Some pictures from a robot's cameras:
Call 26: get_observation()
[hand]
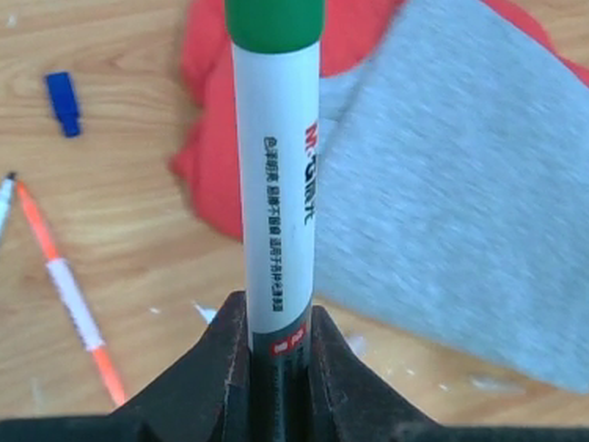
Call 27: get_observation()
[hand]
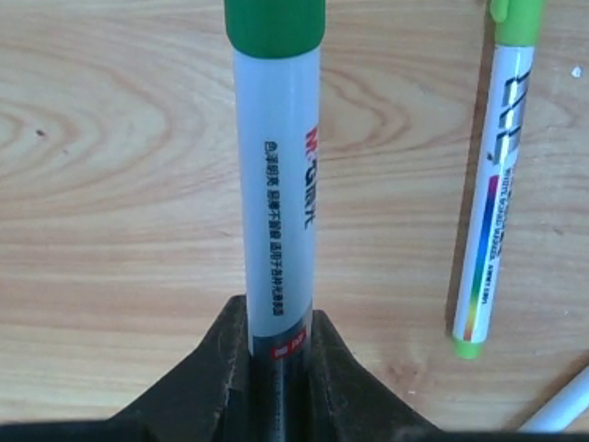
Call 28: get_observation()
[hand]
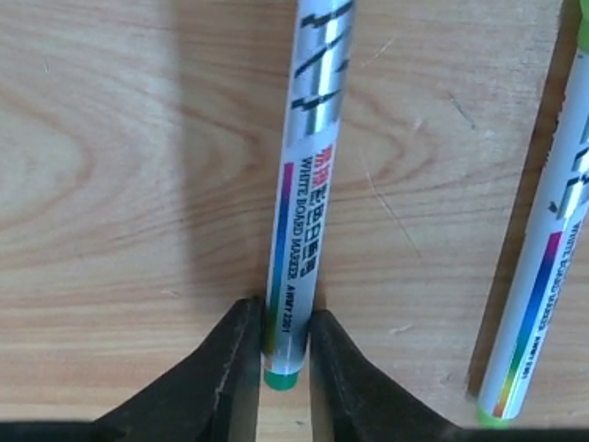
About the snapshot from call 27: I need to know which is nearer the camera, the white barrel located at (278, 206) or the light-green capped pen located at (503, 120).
The nearer to the camera, of the white barrel located at (278, 206) and the light-green capped pen located at (503, 120), is the white barrel.
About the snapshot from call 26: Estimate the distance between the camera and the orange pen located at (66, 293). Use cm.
Seen from the camera, the orange pen located at (66, 293) lies at a depth of 30 centimetres.
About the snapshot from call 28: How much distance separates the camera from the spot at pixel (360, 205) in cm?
Measured from the camera, the spot at pixel (360, 205) is 13 centimetres away.
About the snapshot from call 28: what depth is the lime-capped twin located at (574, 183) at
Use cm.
The lime-capped twin located at (574, 183) appears at a camera distance of 12 centimetres.
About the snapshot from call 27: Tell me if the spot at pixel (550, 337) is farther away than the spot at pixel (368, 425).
yes
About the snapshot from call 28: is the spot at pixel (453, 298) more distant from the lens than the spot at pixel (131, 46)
yes
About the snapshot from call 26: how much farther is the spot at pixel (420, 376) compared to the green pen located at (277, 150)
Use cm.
Relative to the camera, the spot at pixel (420, 376) is deeper than the green pen located at (277, 150) by 26 centimetres.
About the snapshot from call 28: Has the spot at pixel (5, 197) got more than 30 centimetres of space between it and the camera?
no
